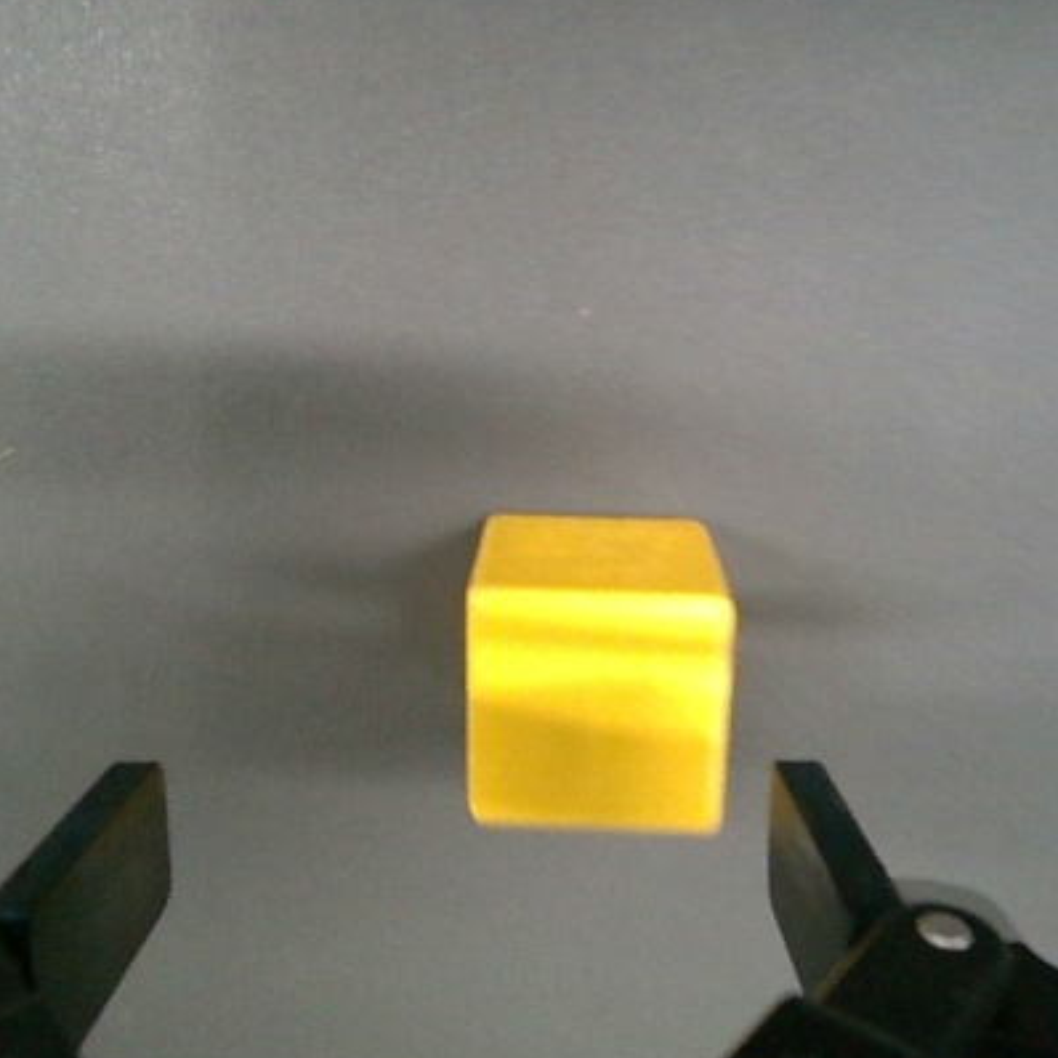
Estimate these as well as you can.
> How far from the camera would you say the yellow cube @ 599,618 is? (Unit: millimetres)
About 178 millimetres.
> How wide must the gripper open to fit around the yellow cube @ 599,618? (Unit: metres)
About 0.046 metres.
